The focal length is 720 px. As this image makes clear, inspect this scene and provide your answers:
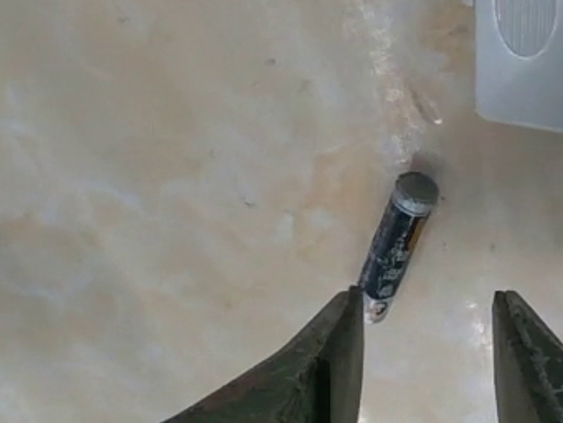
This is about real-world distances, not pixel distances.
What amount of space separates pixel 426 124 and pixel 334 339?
0.185 feet

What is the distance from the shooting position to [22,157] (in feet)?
0.705

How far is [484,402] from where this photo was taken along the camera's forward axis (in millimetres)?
187

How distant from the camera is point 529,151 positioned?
0.140 meters

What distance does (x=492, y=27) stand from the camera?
12.7 cm

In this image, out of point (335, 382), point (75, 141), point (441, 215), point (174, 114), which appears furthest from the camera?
point (75, 141)

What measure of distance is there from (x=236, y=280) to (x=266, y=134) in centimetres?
5.1

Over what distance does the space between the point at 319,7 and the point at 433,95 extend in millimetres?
29

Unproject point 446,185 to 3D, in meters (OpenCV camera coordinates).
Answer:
(0.036, -0.006, 0.154)

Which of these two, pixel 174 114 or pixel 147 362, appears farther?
pixel 147 362

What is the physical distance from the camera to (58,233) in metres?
0.228

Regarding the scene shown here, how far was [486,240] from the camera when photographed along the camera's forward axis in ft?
0.517

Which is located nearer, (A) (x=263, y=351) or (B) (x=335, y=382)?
(B) (x=335, y=382)

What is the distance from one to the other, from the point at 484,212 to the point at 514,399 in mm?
55

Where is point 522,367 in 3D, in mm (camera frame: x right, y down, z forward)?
(34, 22, 97)

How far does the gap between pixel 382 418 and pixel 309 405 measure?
12.8cm

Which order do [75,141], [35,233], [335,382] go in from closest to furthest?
[335,382] < [75,141] < [35,233]

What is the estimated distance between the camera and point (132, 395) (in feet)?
0.865

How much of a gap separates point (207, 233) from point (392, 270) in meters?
0.054

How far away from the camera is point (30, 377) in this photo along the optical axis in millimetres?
287

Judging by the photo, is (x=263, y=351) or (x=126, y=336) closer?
(x=263, y=351)

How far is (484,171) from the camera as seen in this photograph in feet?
0.484

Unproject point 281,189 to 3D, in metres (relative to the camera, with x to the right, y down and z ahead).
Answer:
(0.001, -0.005, 0.178)
